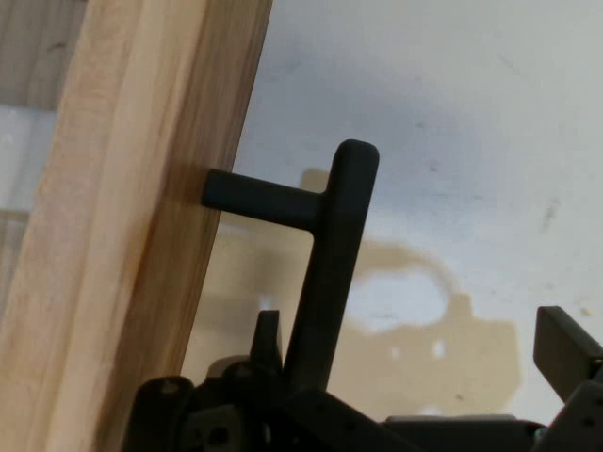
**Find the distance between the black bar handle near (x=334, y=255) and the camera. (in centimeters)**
The depth is 17.0 cm.

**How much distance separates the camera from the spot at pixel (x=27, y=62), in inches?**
It's about 10.2 in away.

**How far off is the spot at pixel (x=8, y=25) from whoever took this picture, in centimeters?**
The camera is 25.9 cm from the spot at pixel (x=8, y=25).

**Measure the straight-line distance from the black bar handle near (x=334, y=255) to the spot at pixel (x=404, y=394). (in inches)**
Just about 4.4 in.

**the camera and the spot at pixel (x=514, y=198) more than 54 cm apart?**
No

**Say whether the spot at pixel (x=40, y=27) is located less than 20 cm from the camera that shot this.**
No

